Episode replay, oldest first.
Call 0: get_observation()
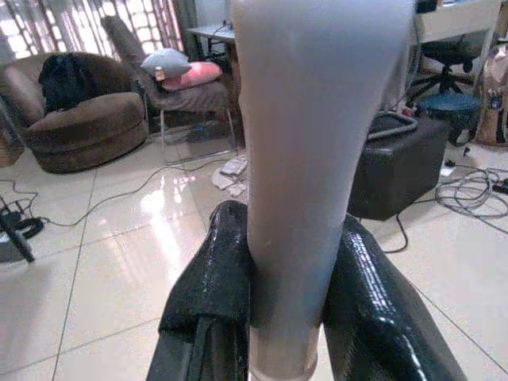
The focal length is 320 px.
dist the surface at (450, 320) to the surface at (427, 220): 15.8 inches.
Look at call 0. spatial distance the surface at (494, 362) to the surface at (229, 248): 38.8 inches.
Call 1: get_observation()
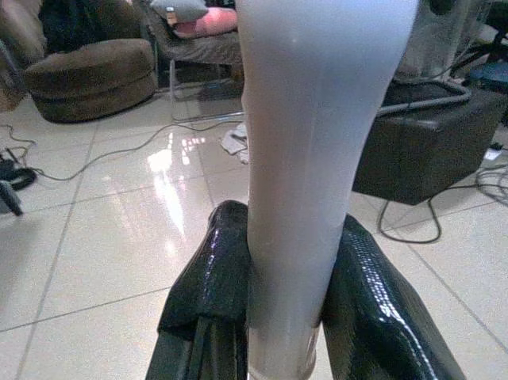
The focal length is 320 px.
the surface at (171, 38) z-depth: 57.9 inches.
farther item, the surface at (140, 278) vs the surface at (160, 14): The surface at (160, 14).
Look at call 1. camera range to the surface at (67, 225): 43.2 inches.
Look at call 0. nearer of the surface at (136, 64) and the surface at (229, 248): The surface at (229, 248).
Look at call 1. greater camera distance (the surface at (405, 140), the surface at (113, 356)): The surface at (405, 140).
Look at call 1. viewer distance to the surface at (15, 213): 45.7 inches.
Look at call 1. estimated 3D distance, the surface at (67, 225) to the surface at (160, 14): 37.2 inches.
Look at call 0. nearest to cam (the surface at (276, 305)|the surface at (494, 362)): The surface at (276, 305).
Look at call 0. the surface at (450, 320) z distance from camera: 33.5 inches.
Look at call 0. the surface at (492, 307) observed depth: 34.1 inches.
